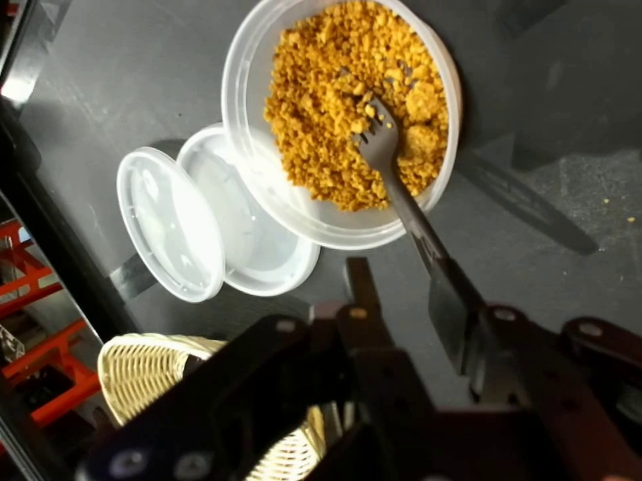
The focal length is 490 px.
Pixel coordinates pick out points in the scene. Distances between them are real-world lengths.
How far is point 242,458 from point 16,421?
0.482 m

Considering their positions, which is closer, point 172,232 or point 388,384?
point 388,384

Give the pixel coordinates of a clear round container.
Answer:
(347, 235)

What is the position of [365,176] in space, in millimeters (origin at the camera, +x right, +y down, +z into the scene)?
(23, -33, 254)

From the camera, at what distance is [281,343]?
112 mm

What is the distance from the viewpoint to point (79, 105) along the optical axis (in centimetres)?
38.0

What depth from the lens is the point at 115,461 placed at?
0.079 m

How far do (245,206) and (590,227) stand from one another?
20.0cm

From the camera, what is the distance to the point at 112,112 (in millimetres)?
362

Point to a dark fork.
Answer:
(400, 188)

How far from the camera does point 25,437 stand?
472 mm

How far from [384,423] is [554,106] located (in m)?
0.171

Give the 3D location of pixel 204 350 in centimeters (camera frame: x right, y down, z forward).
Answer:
(-7.7, 7.3, 32.3)

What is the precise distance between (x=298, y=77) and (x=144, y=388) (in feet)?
1.077

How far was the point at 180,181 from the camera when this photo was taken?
0.324 metres

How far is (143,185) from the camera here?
36.8cm

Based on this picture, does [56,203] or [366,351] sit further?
[56,203]

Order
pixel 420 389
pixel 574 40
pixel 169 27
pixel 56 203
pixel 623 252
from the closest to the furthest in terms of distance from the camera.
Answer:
pixel 420 389
pixel 574 40
pixel 623 252
pixel 169 27
pixel 56 203

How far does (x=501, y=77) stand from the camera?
0.209 metres
